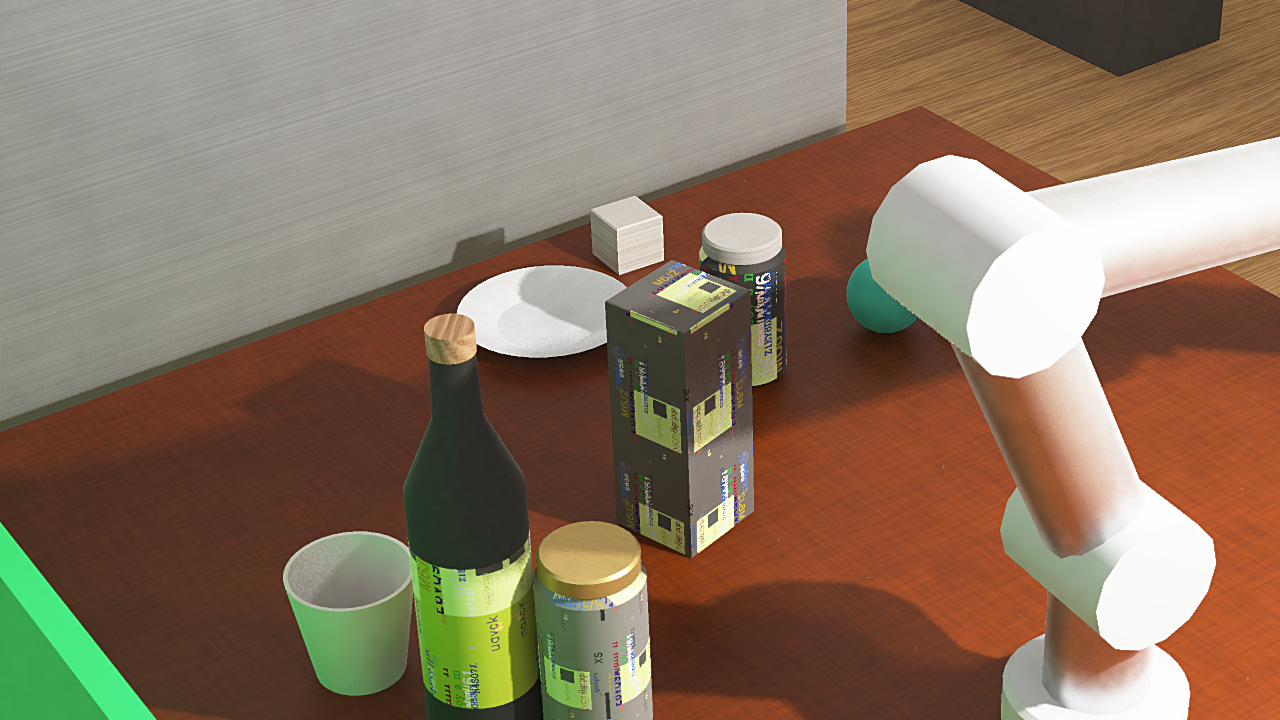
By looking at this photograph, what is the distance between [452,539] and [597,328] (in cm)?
55.0

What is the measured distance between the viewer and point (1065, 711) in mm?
1510

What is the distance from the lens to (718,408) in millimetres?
1682

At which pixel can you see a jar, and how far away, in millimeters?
(592, 624), 1482 millimeters

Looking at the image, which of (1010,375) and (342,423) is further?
(342,423)

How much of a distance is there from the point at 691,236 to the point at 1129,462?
0.765m

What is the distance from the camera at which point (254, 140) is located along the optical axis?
81.47 inches

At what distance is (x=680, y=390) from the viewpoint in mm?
1647

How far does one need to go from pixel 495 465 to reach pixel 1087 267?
38.5cm

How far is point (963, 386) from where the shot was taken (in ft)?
6.228

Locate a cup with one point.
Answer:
(356, 634)

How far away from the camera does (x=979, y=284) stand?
125.4cm

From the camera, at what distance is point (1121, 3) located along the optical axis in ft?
13.295

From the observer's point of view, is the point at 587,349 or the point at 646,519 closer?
the point at 646,519

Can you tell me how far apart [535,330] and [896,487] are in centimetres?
36.4

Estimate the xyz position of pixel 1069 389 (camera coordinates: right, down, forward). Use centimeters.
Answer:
(24.1, 1.7, 134.6)

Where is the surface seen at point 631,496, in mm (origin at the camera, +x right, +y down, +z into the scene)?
(-6, 99, 1734)

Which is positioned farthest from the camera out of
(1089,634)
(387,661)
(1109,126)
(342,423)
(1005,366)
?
(1109,126)

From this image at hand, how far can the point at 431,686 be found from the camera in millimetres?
1536
